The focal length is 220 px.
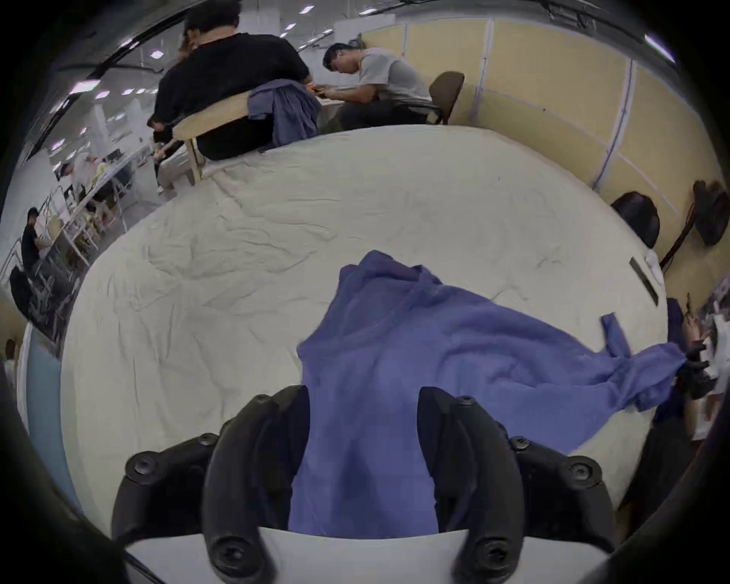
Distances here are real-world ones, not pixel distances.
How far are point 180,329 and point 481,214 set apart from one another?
49.3cm

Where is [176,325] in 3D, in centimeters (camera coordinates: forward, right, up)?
(21.5, -25.3, -4.3)

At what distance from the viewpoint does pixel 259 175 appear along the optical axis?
1.419 feet

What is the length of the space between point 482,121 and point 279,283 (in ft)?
5.72

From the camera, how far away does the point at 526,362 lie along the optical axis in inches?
7.14

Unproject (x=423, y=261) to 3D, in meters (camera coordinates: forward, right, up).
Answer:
(0.265, 0.073, 0.041)

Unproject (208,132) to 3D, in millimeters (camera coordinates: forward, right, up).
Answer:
(490, -554, 569)

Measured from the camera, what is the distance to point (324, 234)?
0.972 ft

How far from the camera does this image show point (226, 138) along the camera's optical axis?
550 millimetres

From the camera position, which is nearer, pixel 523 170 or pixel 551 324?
pixel 551 324

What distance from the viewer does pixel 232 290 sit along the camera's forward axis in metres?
0.24

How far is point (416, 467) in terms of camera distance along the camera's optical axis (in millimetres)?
137

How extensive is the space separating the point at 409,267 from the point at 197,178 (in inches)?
39.79

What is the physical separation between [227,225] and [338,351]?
31.3 cm

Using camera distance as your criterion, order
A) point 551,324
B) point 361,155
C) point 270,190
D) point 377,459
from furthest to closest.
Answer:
point 361,155
point 270,190
point 551,324
point 377,459

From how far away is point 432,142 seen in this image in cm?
55.1

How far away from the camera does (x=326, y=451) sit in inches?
5.71

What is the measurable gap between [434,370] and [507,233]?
10.56 inches

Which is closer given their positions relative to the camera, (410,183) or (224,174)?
(410,183)

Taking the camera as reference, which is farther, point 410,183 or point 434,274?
point 410,183

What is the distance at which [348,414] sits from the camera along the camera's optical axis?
164mm

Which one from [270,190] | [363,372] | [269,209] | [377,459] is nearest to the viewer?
[377,459]

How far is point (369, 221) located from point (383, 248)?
60mm
